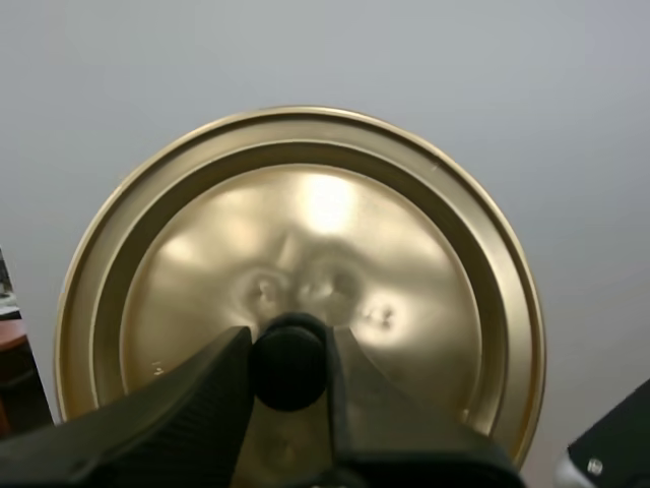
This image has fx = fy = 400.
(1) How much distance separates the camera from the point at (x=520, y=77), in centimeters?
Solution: 42.1
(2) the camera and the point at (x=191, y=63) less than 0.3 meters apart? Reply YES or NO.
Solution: NO
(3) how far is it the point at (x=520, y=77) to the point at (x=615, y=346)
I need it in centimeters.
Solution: 33.4
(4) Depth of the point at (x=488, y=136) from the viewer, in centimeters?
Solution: 43.4
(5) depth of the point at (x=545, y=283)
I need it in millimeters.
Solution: 457
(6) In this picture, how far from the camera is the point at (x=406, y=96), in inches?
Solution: 17.0
